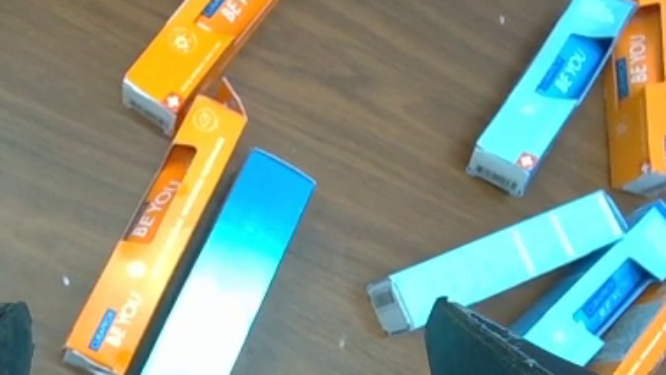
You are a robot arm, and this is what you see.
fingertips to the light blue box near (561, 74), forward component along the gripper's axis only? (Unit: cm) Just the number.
28.8
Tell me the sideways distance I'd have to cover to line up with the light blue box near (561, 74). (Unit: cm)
21.6 to the right
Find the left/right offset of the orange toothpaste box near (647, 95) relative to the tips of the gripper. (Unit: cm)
27.6 to the right
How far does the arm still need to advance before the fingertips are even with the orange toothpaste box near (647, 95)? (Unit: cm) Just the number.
28.0
